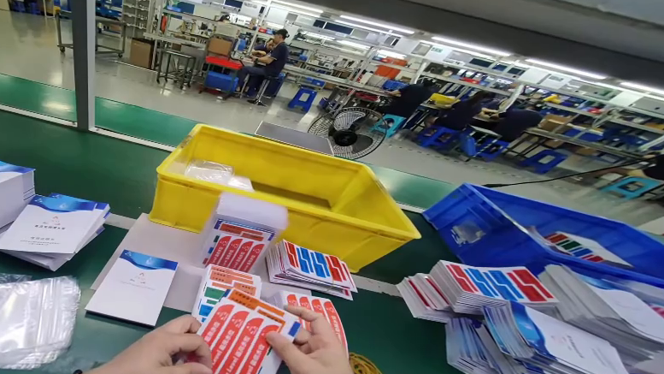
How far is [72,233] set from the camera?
0.879 ft

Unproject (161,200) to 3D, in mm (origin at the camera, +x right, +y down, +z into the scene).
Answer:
(-293, 29, 432)

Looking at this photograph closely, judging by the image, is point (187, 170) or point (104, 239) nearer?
point (104, 239)

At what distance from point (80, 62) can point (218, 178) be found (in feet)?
1.74

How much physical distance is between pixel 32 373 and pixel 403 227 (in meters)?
0.61

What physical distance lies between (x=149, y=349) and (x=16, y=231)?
275 millimetres

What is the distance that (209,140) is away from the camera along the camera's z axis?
67.0cm

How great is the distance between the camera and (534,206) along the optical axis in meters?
1.25

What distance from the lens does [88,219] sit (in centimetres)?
30.2

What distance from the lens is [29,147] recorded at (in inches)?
20.74

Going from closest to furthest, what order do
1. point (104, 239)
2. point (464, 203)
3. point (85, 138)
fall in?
point (104, 239)
point (85, 138)
point (464, 203)

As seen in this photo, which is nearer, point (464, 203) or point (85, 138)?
point (85, 138)

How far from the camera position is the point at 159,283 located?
338 mm

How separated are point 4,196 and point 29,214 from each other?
4.9 cm

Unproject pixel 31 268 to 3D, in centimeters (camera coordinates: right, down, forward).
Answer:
(-42.9, 16.6, 25.9)

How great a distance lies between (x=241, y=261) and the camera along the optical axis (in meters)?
0.43

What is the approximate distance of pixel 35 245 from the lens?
22.3 cm

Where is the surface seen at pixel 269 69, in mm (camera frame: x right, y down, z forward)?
(-932, -2495, 4551)

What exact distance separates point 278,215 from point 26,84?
5.84 meters

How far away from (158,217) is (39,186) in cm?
47.0

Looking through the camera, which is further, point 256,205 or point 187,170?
point 187,170

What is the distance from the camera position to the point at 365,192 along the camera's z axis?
2.435 ft

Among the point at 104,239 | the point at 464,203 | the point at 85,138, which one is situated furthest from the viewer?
the point at 464,203
